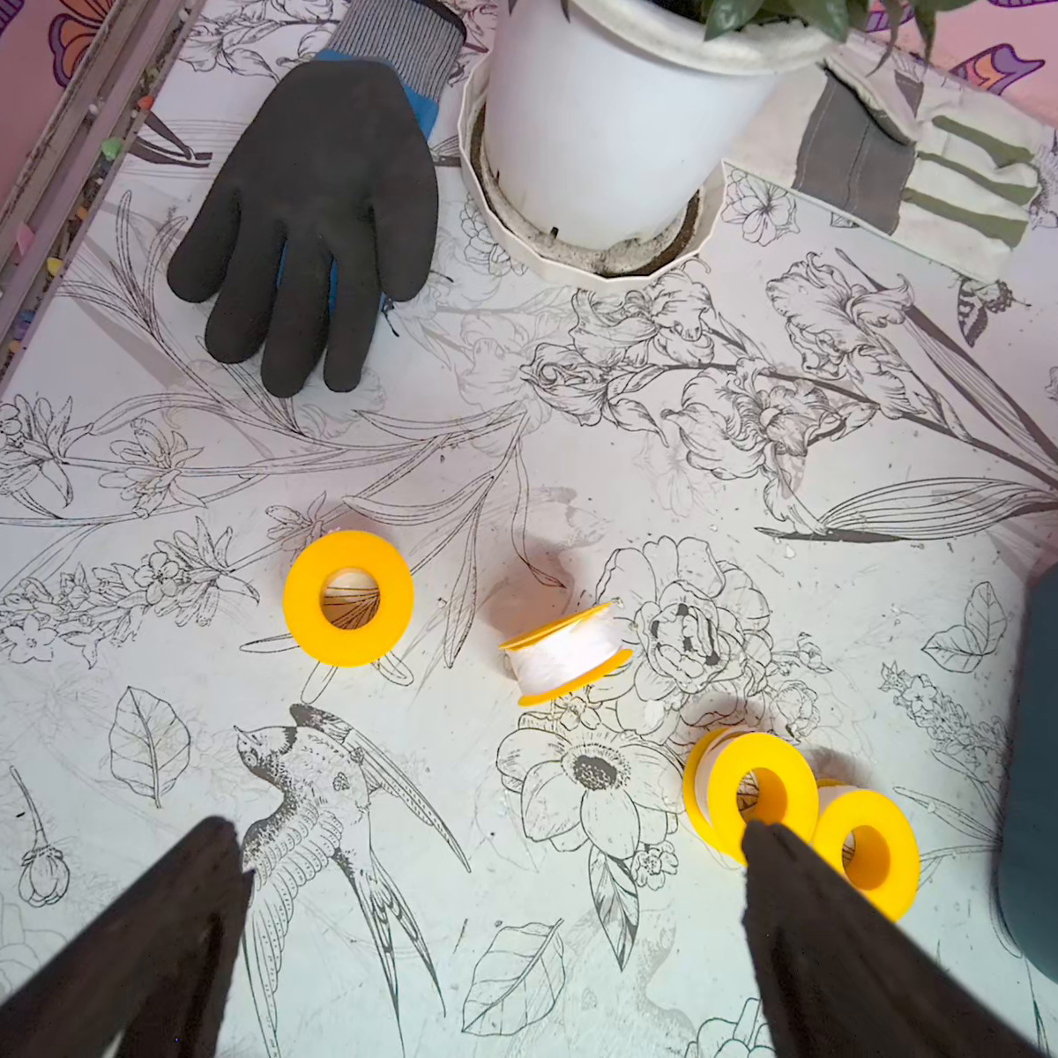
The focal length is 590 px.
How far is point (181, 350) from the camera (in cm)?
30.9
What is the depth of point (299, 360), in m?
0.299
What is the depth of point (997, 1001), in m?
0.313
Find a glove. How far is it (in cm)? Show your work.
Pixel: (310, 233)
Edges: (246, 128), (432, 249)
Size in the image = √((432 - 246)² + (249 - 128)²) = 222 px
Actual size ≈ 11.3 cm
Depth = focal length · actual size / size in the image = 590 · 11.3 / 222 = 30.0 cm
